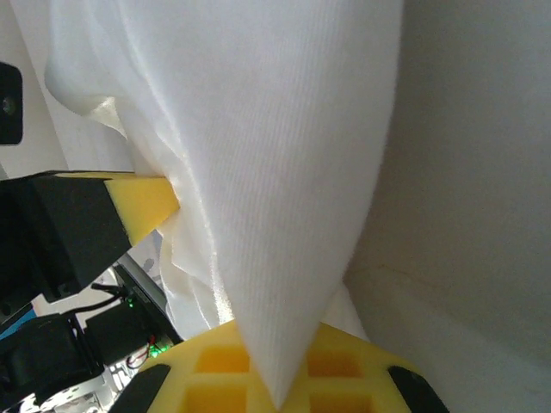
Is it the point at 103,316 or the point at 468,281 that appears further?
the point at 103,316

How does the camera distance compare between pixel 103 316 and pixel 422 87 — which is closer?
pixel 422 87

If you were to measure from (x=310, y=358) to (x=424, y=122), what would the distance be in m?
0.059

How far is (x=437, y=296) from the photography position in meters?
0.092

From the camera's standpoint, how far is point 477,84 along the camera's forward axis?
0.222ft

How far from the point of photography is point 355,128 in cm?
8.6

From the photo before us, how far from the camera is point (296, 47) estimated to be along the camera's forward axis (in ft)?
0.291

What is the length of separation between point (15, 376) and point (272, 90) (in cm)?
37.9

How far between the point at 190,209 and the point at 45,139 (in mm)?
510

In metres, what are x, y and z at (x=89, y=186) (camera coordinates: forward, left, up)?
(0.161, 0.088, 0.010)

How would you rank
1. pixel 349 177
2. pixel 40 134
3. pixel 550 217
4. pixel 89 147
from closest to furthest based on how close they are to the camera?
pixel 550 217 → pixel 349 177 → pixel 89 147 → pixel 40 134

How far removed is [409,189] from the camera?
0.088 meters

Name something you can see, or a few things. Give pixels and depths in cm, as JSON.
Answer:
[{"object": "t-shirt", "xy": [284, 129], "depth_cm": 8.6}]

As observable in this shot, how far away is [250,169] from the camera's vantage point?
8.7 centimetres

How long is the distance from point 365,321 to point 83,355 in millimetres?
342

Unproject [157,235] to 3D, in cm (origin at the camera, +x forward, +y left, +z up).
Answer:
(29.6, 10.2, -2.5)

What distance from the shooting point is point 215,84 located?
104mm

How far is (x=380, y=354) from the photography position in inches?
2.66
